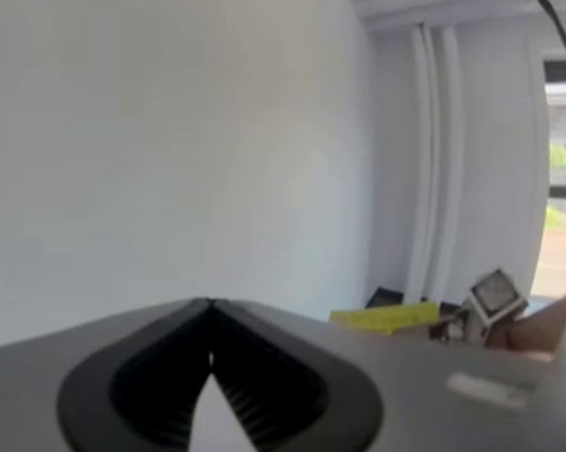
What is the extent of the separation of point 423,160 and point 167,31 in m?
1.597

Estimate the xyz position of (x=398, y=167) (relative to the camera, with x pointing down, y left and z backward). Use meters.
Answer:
(-0.367, -0.782, -1.794)

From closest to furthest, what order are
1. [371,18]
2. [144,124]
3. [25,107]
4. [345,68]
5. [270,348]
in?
1. [270,348]
2. [25,107]
3. [144,124]
4. [345,68]
5. [371,18]

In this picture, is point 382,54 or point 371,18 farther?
point 382,54

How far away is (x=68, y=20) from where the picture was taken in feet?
0.736

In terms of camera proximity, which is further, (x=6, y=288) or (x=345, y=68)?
(x=345, y=68)

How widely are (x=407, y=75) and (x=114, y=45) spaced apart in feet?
6.053

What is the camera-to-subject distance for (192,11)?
40.1 cm

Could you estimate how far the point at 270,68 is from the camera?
639mm

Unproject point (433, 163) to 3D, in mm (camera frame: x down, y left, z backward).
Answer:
(-340, -923, -1585)

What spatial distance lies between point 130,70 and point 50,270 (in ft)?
1.116

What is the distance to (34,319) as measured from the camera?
0.918 feet

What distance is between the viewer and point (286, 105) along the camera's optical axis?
2.383 feet

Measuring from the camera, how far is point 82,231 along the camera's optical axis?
0.323 meters

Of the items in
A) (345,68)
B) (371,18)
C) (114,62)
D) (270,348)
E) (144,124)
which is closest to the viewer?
(270,348)

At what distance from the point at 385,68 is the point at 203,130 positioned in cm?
166.9

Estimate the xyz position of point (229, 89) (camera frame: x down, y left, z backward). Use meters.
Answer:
(-0.297, 0.105, -0.526)

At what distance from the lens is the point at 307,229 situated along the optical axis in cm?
94.5

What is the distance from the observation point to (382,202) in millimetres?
1879

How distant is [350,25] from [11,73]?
1.440m

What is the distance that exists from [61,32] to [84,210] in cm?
26.9

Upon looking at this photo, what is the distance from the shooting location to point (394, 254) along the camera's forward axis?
196.3 centimetres
